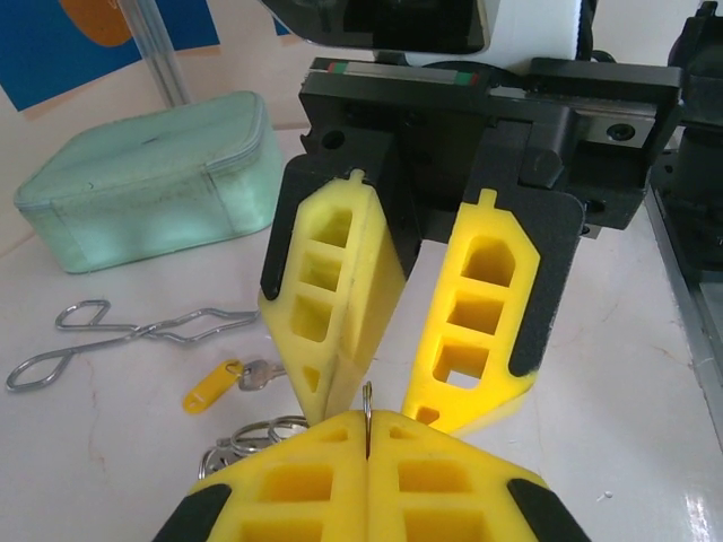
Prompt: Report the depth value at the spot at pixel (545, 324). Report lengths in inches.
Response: 3.7 in

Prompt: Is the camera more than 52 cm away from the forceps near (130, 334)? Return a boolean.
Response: False

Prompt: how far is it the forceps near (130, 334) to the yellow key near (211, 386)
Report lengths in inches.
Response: 4.4 in

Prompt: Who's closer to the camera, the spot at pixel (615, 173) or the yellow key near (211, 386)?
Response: The spot at pixel (615, 173)

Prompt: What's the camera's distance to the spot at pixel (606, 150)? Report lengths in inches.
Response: 4.5 in

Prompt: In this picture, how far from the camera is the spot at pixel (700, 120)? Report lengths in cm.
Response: 31.1 cm

